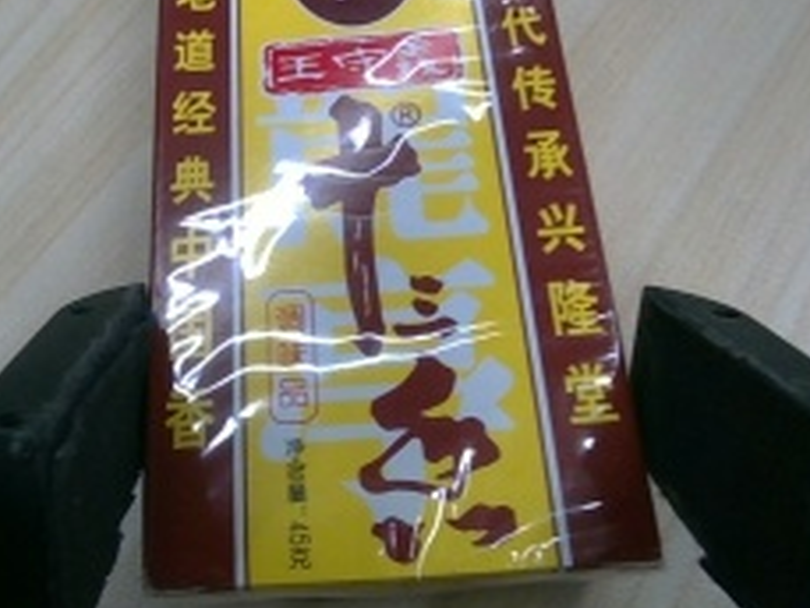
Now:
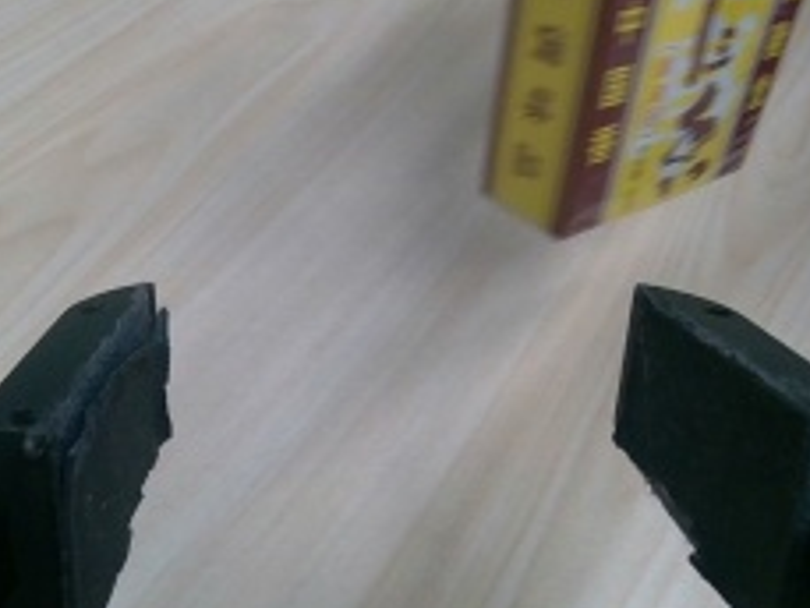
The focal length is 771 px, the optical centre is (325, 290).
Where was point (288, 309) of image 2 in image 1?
hidden
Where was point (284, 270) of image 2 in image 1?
hidden
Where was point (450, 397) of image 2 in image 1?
hidden
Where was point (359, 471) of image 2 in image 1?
hidden
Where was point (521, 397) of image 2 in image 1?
[697, 254]
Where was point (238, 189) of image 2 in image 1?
out of view
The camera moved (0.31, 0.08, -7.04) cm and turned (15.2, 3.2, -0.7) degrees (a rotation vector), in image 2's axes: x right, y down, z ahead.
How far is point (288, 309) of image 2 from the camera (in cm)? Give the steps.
In image 1: hidden, so can't triangulate
Depth by eye: about 20.9 cm
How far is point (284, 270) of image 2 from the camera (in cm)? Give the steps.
In image 1: hidden, so can't triangulate
Depth by eye: about 21.6 cm
